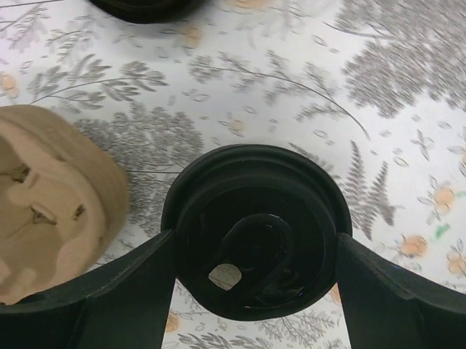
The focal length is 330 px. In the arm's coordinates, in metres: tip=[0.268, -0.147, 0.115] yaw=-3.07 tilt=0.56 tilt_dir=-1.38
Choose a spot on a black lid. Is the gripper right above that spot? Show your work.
Black lid: at (257, 208)
Spot straight below the gripper: (255, 240)
Gap right in the picture: about 0.001 m
Gap up in the picture: about 0.018 m
Picture right, in the arm's axes = (cos(yaw), sin(yaw)) = (cos(-3.07), sin(-3.07)) = (-0.997, -0.072)
Picture up, in the arm's axes = (-sin(yaw), cos(yaw)) = (0.072, -0.997)
Move = gap right * picture right + gap up * picture up = 0.001 * (-0.997, -0.072) + 0.018 * (0.072, -0.997) = (0.000, -0.018) m
Target = tip + move = (0.268, -0.147) + (0.000, -0.018) = (0.268, -0.165) m
Distance to move = sqrt(0.000^2 + (-0.018)^2) = 0.018 m
Lined up (within 0.02 m)? 0.018 < 0.02, so yes
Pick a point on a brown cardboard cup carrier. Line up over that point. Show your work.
Brown cardboard cup carrier: at (74, 208)
Spot straight below the gripper: (255, 240)
Gap right in the picture: about -0.134 m
Gap up in the picture: about -0.013 m, ignoring height (the point only appears above the landing spot because of the viewpoint)
Picture right, in the arm's axes = (cos(yaw), sin(yaw)) = (cos(-3.07), sin(-3.07)) = (-0.997, -0.072)
Picture up, in the arm's axes = (-sin(yaw), cos(yaw)) = (0.072, -0.997)
Move = gap right * picture right + gap up * picture up = -0.134 * (-0.997, -0.072) + (-0.013) * (0.072, -0.997) = (0.133, 0.023) m
Target = tip + move = (0.268, -0.147) + (0.133, 0.023) = (0.401, -0.124) m
Distance to move = sqrt(0.133^2 + 0.023^2) = 0.135 m
Lined up to begin with (within 0.02 m)? 0.135 >= 0.02, so no
